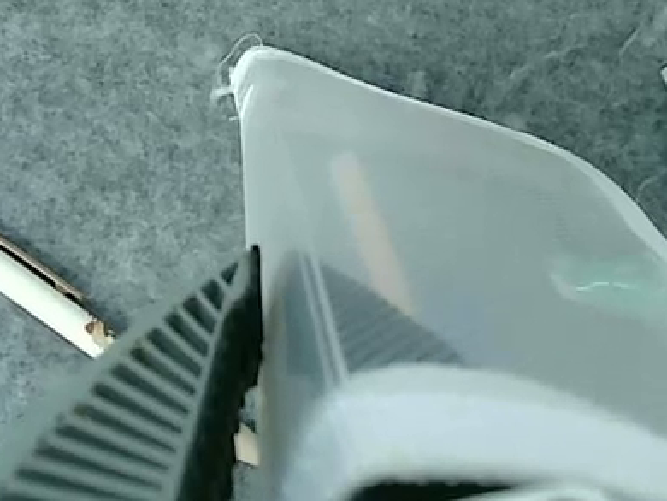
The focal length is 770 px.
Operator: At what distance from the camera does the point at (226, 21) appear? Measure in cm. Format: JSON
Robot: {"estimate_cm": 24.9}
